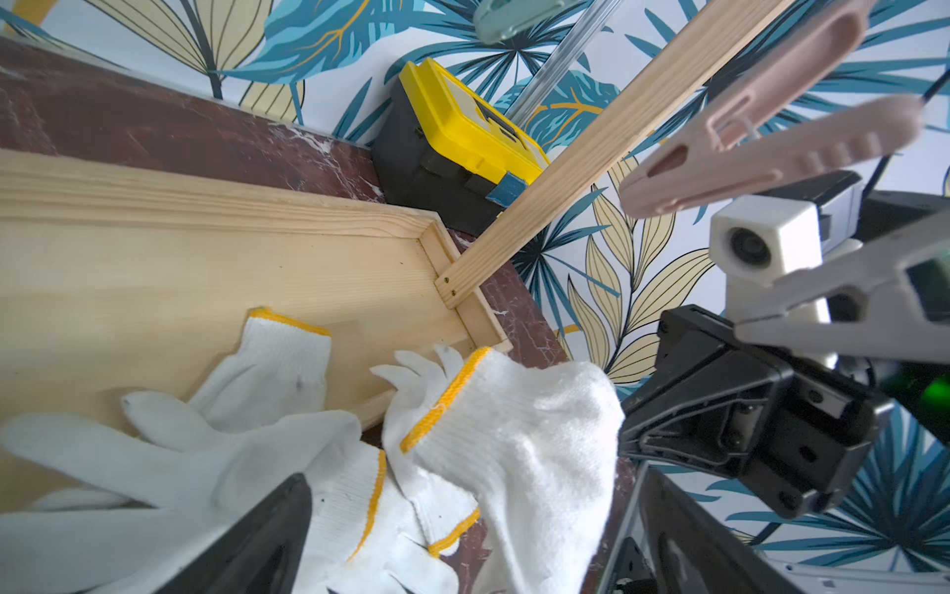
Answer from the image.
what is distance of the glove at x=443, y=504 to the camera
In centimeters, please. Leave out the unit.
32.0
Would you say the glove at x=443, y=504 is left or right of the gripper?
left
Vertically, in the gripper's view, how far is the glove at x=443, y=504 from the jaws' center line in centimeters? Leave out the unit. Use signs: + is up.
-22.5
